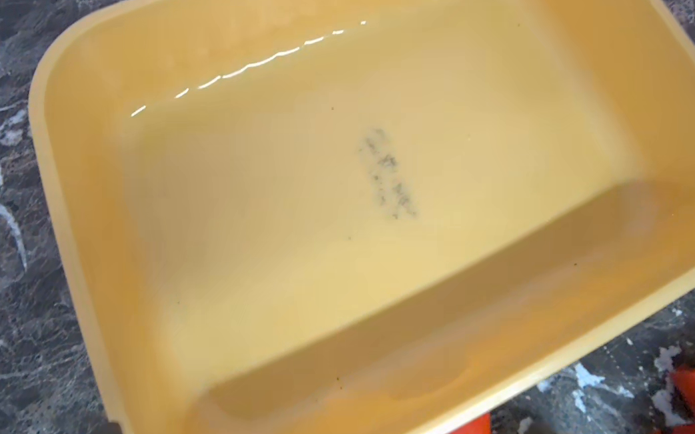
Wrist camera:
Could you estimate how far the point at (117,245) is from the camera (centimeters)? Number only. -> 25.3
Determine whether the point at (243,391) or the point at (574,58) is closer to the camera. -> point at (243,391)
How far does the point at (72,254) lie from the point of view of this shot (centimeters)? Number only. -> 19.9
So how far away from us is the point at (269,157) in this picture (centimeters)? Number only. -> 29.1
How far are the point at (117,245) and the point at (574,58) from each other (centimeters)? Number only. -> 32.5
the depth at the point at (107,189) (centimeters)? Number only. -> 26.2
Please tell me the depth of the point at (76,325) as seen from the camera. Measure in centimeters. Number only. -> 25.9
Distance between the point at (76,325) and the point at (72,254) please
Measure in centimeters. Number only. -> 8.2
